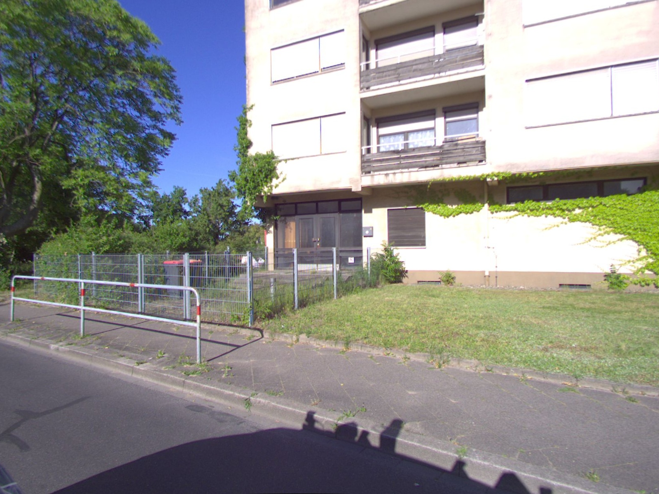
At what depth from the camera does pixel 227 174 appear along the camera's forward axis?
15.7 meters

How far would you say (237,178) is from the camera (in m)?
15.6

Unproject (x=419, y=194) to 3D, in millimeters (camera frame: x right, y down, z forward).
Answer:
(3082, -1760, 14364)

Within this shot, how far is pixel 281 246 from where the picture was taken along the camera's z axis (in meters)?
17.5

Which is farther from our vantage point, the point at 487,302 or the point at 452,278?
the point at 452,278

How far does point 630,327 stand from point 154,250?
11.1m

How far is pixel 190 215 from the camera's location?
46332 millimetres

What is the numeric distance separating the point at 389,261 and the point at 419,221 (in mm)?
1803

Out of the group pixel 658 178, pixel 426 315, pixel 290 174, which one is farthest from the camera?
pixel 290 174

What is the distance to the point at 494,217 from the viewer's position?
13483mm

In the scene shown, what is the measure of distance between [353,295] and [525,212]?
6267mm

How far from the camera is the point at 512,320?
706cm

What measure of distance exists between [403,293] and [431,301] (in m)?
1.74

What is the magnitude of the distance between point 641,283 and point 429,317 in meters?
8.21

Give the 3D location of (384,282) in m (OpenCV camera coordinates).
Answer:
(1.75, 1.11, 13.46)

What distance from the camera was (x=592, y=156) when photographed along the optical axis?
37.3 feet

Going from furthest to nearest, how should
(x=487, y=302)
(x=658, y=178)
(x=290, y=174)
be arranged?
(x=290, y=174) → (x=658, y=178) → (x=487, y=302)

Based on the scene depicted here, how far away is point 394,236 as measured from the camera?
14843mm

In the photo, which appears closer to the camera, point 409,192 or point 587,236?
point 587,236

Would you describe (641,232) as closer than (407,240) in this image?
Yes

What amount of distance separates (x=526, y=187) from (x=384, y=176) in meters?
4.39

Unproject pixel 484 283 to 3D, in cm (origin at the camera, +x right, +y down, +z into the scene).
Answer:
(497, 115, 1359)

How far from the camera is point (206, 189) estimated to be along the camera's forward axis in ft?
156
